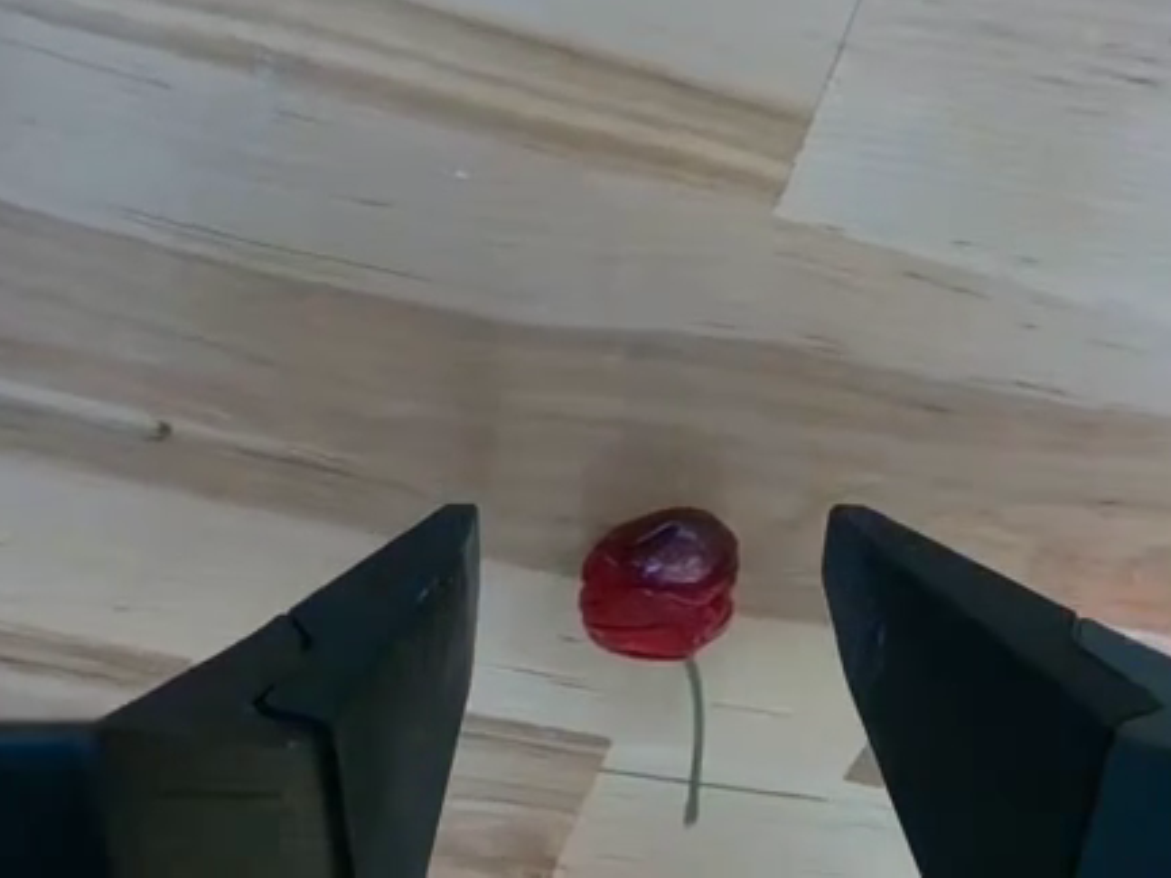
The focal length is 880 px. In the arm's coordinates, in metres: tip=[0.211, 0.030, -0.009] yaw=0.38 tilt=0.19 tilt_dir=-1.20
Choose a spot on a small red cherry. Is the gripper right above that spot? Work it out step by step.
Small red cherry: at (662, 583)
Where the gripper would land: (671, 552)
Gap right in the image ≈ -0.002 m
Gap up in the image ≈ 0.000 m
Image right, in the arm's axes = (cos(yaw), sin(yaw)) = (cos(0.38), sin(0.38)) = (0.929, 0.371)
Image up, in the arm's axes = (-sin(yaw), cos(yaw)) = (-0.371, 0.929)
Move = gap right × image right + gap up × image up = -0.002 × (0.929, 0.371) + 0.000 × (-0.371, 0.929) = (-0.002, -0.001) m
Target = tip + move = (0.211, 0.030) + (-0.002, -0.001) = (0.209, 0.029) m
Length of the move = √((-0.002)² + (-0.001)²) = 0.002 m
Lined up (within 0.02 m)? 0.002 < 0.02, so yes
